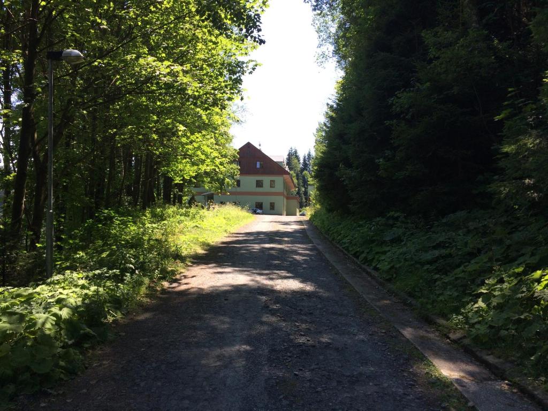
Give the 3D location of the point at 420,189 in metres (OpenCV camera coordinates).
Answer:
(3.94, -0.42, 9.86)

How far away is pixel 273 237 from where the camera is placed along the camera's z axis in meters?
17.2

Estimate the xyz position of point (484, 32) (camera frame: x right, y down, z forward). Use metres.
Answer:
(4.67, -3.84, 8.17)

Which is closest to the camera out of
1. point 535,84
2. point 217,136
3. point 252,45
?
point 535,84

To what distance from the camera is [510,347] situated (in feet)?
13.7

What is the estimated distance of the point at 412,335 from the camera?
5066mm

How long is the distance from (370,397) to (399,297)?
12.7 feet

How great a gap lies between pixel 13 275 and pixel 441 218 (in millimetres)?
10334

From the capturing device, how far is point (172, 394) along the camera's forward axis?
3.42 m

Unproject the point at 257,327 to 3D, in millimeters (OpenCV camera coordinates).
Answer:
(-233, 1738, 5246)

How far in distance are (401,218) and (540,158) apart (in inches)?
217

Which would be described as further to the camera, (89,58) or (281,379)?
(89,58)

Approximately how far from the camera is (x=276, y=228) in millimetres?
22641

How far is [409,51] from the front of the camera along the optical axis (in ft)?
39.5

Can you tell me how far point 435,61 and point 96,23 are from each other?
8637 mm

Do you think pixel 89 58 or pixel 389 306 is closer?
pixel 389 306

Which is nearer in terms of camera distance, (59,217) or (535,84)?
(535,84)

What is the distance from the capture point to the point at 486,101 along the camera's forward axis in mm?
8844

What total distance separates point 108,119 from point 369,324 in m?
11.3

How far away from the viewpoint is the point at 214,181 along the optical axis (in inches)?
977

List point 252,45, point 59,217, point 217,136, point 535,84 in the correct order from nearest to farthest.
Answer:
point 535,84
point 252,45
point 59,217
point 217,136

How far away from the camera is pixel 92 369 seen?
3957mm

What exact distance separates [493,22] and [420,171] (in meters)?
5.04
